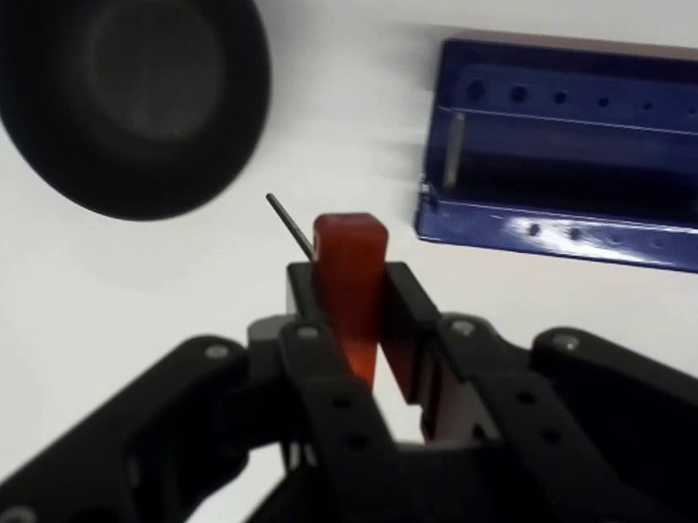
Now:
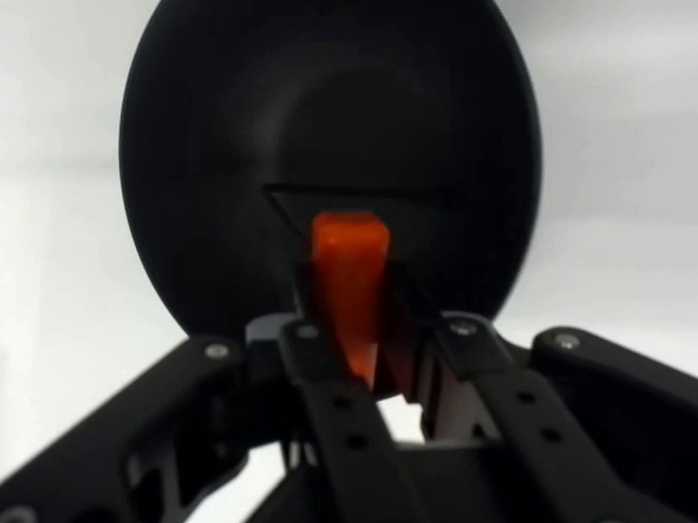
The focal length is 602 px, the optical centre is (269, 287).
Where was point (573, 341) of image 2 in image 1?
on the gripper
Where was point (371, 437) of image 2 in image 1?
on the gripper
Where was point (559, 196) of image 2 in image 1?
[302, 110]
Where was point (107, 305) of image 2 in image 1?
out of view
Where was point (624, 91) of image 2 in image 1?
[345, 48]
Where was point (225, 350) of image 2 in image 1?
on the gripper
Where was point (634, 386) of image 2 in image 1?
on the gripper
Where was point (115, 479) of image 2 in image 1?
on the gripper
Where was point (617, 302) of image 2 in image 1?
[329, 182]
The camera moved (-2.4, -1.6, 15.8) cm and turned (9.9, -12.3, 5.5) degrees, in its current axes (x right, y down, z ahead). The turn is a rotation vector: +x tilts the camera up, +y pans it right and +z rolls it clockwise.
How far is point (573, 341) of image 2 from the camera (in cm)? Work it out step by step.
In image 1: it moves with the camera, so can't triangulate
Depth ≈ 12.2 cm
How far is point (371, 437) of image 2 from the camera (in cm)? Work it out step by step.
In image 1: it moves with the camera, so can't triangulate
Depth ≈ 8.8 cm
